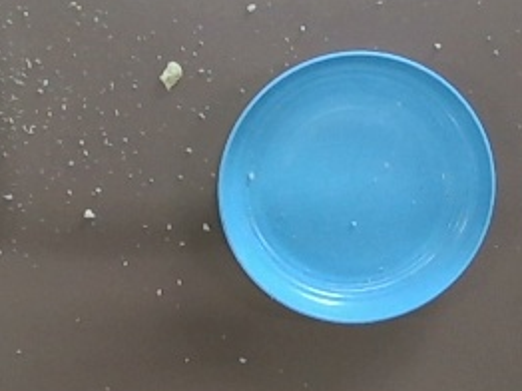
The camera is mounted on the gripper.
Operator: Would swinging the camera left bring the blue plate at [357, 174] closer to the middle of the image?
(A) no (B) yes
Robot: A
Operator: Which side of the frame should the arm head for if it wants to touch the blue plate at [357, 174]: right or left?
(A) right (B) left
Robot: A
